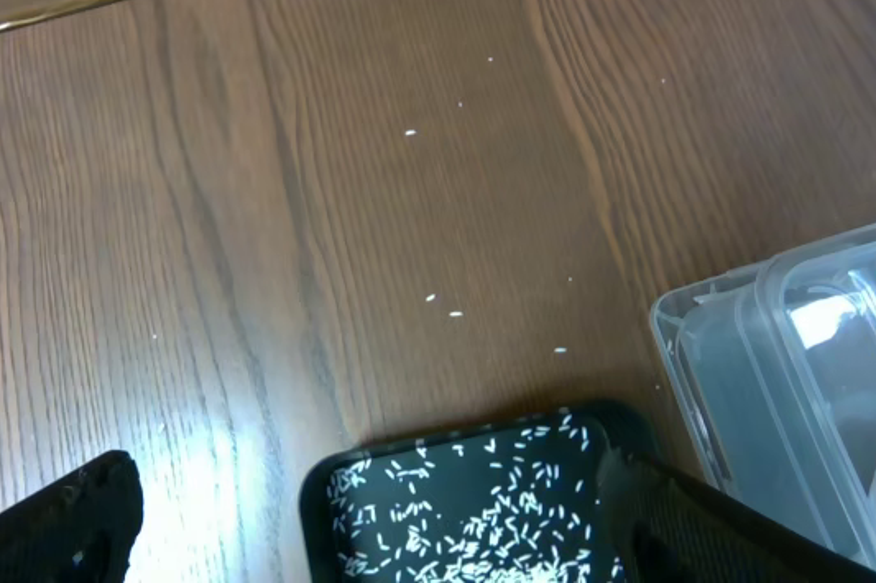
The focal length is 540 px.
The gripper must shift which way to line up with the black tray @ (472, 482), left or right?
A: right B: left
Answer: A
In the approach direction, what's the distance between the fingertips and the black tray?
A: 158 mm B: 285 mm
Answer: A
Operator here: in the gripper camera, should I jog up or down to aim at the black tray?
A: down B: up
Answer: A
